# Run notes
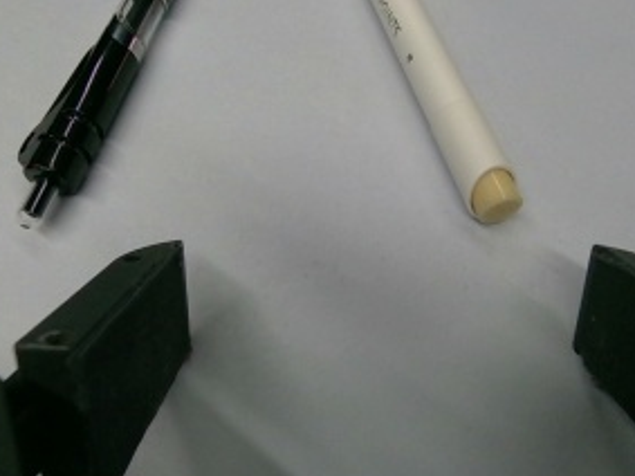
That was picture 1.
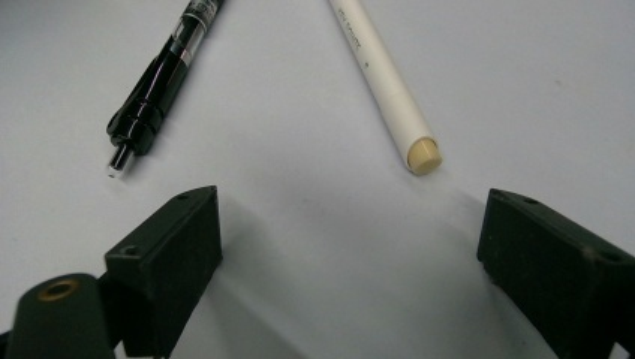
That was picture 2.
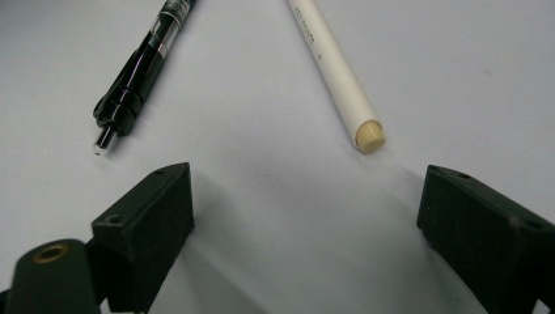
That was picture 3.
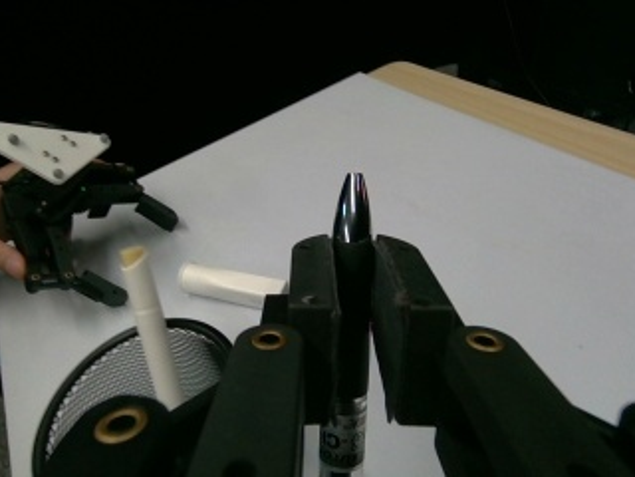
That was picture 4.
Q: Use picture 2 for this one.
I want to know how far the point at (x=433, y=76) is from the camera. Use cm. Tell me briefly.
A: Close to 14.0 cm.
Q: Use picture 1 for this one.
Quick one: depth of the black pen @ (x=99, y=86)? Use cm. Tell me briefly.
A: About 12.5 cm.
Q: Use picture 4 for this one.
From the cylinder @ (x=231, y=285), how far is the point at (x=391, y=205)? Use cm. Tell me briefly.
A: Best guess: 16.4 cm.
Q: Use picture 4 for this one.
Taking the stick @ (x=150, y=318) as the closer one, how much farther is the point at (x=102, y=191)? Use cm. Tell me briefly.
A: 18.3 cm, approximately.
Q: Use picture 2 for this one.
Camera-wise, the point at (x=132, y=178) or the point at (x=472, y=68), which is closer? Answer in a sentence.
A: I'd say the point at (x=132, y=178).
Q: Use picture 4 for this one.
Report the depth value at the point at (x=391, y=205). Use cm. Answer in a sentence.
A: It's 39.6 cm away.
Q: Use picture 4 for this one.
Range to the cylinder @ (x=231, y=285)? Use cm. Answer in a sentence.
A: It's about 32.8 cm away.
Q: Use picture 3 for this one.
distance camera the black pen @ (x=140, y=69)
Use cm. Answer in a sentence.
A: It's roughly 12.5 cm from the lens.
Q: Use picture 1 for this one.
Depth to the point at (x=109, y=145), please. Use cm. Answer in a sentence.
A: It's about 12.9 cm away.
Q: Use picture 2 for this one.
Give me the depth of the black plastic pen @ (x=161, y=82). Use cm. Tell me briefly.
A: Maybe 12.4 cm.
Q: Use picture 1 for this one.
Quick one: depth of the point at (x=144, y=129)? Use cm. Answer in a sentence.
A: That's 13.1 cm.
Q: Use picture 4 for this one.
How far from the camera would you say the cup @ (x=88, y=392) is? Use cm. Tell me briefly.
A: Close to 20.4 cm.
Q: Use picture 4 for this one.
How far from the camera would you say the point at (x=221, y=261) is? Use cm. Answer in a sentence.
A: It's roughly 37.9 cm from the lens.
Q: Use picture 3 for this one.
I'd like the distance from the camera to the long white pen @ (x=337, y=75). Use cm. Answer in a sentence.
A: Its depth is about 12.2 cm.
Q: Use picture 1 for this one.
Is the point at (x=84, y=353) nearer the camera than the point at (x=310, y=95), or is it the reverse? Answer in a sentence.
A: The closer one is the point at (x=84, y=353).
